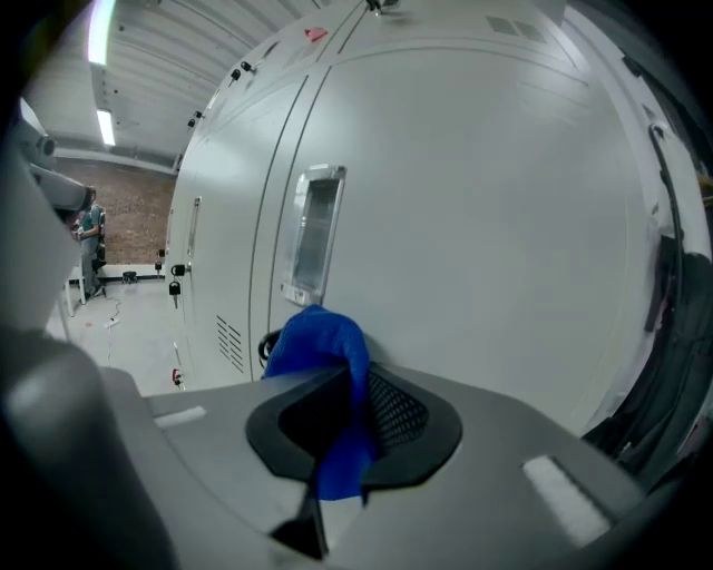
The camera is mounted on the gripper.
Is it the pale grey locker door near (479, 202) or the blue cloth near (321, 349) that's closer to the camera? Answer: pale grey locker door
Tell me which of the surface at (222, 155) and the surface at (480, 310) is more distant from the lens. Answer: surface at (222, 155)
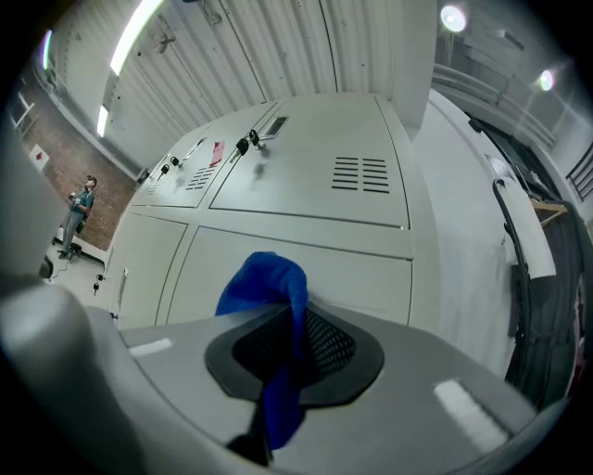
Is it the surface at (279, 143) or the cloth near (265, 279) that's closer to the camera? Answer: cloth near (265, 279)
Tell me which of the surface at (409, 259) and the surface at (211, 181) is more distant from the lens. Answer: surface at (211, 181)
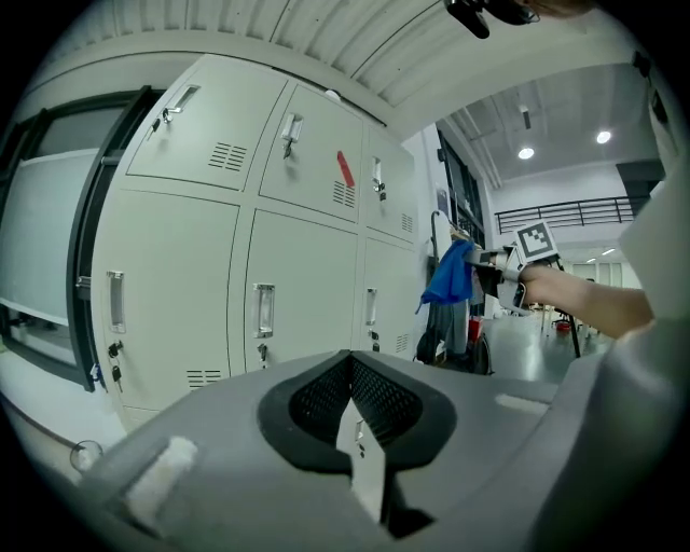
Is it the cloth near (450, 274) or the surface at (231, 312) that's closer to the camera? Answer: surface at (231, 312)
Tell me which of the surface at (207, 184) and the surface at (461, 337) is more distant from the lens. Answer: surface at (461, 337)
